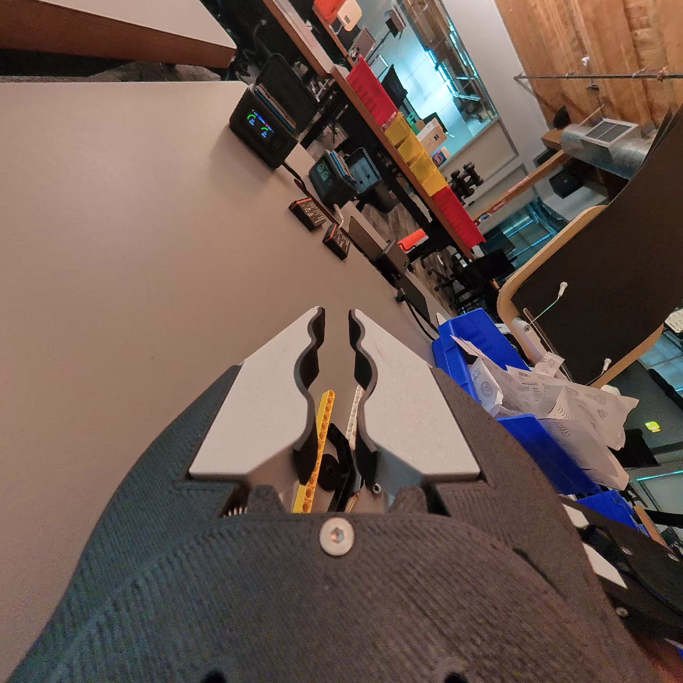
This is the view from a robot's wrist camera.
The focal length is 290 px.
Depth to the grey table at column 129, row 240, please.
Somewhere near 0.179 m.
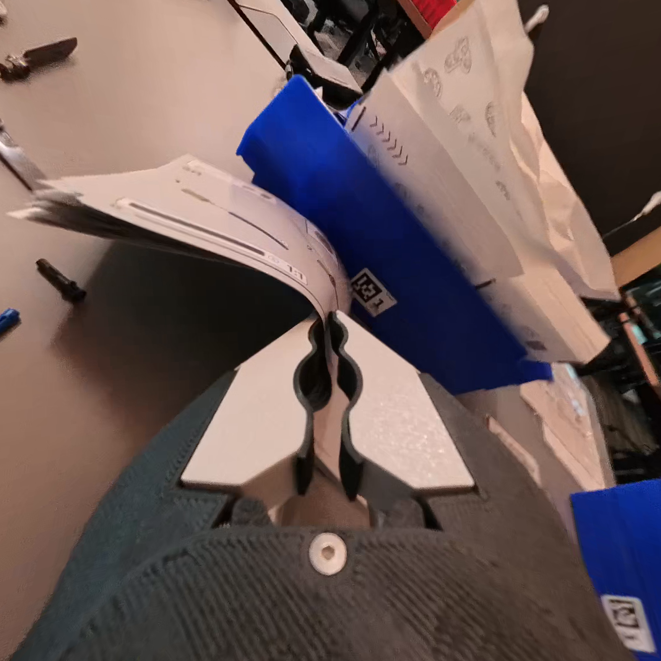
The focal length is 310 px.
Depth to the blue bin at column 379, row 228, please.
Somewhere near 0.226 m.
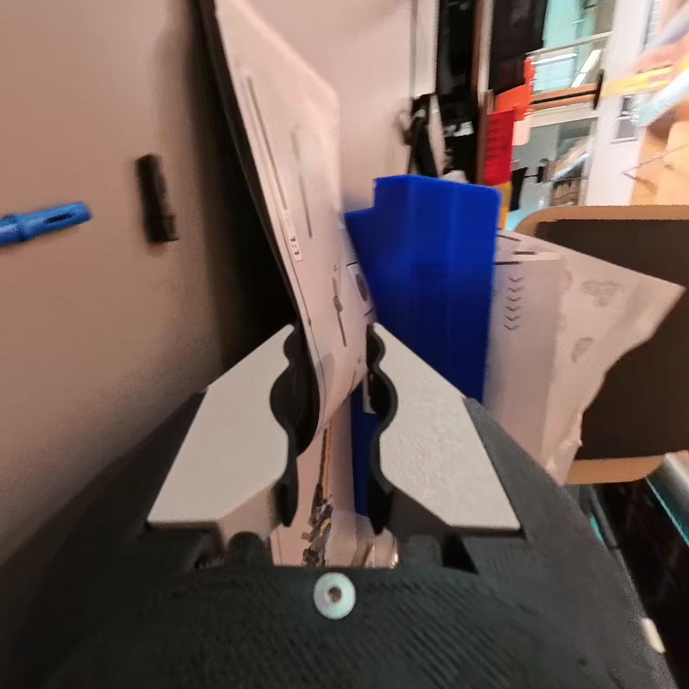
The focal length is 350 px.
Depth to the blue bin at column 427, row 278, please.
Somewhere near 0.229 m.
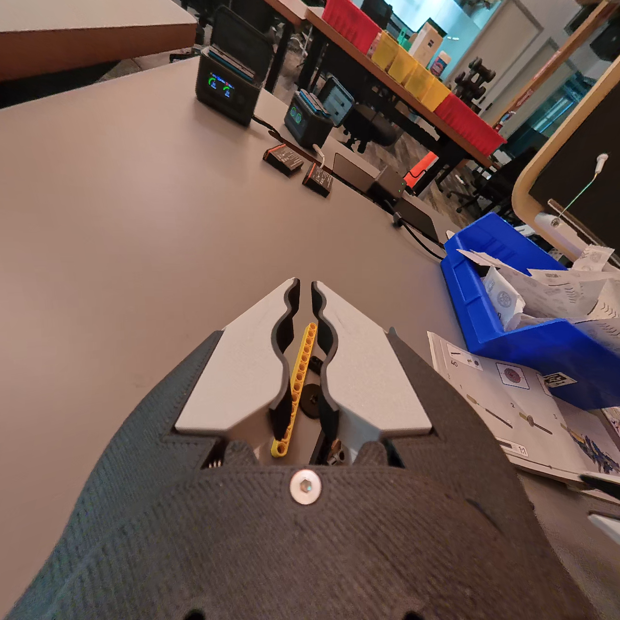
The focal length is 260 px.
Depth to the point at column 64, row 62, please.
Somewhere near 0.248 m.
